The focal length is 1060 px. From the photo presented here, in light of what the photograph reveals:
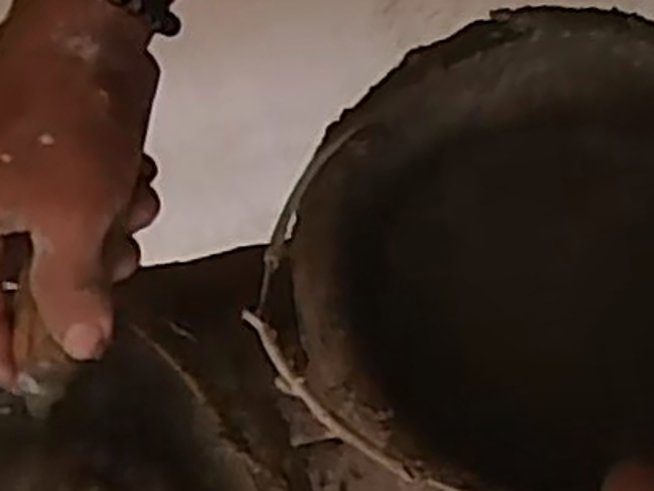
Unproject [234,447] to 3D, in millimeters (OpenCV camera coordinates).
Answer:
(-34, 76, 413)

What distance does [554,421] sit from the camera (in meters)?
0.55

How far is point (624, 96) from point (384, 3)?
59.3 cm

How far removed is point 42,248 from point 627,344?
0.32 m

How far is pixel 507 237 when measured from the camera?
1.785 feet

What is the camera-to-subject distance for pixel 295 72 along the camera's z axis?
1.12 m

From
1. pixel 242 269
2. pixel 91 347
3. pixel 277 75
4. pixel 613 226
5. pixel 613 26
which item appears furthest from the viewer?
pixel 277 75

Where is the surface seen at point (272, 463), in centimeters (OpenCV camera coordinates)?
(-2.0, 8.2, 41.1)

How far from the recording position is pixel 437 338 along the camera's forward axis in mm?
553

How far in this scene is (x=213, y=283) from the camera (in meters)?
0.60

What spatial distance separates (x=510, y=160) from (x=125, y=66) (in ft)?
0.77

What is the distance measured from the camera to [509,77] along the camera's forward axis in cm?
49.9

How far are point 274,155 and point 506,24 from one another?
867mm

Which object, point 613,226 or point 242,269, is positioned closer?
point 613,226

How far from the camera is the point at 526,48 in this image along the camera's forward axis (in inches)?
19.27

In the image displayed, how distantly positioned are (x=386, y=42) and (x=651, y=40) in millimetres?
679

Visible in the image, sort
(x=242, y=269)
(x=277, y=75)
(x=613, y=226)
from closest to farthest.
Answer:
(x=613, y=226) < (x=242, y=269) < (x=277, y=75)

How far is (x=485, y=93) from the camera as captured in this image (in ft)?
1.64

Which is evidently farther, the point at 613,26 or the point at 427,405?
the point at 427,405

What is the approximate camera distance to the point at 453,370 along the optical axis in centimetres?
55.3

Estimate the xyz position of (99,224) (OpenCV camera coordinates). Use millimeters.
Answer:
(-73, -7, 355)

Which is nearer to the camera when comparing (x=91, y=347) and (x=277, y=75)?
(x=91, y=347)

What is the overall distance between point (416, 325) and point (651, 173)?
5.63 inches
